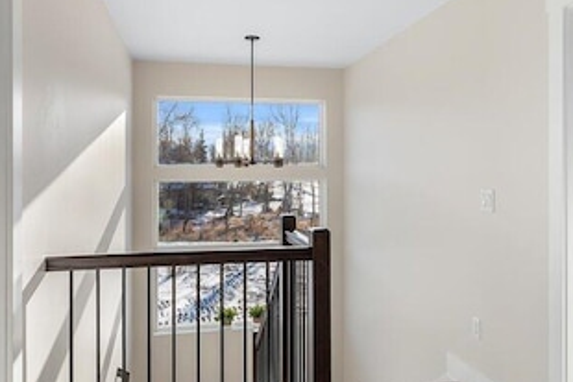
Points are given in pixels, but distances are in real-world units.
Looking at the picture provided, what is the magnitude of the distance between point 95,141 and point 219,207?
2.49 m

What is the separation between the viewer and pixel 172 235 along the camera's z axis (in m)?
5.41

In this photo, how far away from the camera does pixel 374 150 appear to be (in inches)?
180

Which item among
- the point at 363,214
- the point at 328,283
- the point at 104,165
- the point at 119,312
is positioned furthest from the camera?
the point at 363,214

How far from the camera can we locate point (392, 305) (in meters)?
4.15

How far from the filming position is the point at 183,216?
17.8ft

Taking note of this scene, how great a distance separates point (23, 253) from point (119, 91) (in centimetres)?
269

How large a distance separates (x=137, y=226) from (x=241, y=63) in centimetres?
196

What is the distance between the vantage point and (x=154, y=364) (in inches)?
214

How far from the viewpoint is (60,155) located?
2218 mm

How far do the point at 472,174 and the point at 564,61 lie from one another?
906 millimetres

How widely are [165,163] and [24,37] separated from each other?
3.59 meters

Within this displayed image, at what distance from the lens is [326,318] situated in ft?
6.96

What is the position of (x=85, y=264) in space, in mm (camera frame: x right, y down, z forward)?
(-769, 283, 1989)

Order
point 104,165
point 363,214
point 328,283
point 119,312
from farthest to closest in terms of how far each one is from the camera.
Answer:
point 363,214 → point 119,312 → point 104,165 → point 328,283

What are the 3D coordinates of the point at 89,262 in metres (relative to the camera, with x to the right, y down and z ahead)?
(-0.76, 0.28, 1.99)

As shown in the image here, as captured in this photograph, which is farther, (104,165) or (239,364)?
(239,364)

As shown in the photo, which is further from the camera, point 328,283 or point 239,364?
point 239,364

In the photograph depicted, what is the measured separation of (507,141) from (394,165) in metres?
1.51

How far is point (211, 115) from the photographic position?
5383 mm

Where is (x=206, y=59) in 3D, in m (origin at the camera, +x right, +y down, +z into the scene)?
(-0.78, -1.30, 5.01)

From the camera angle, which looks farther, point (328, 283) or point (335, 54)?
point (335, 54)

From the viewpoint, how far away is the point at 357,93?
5.04 m
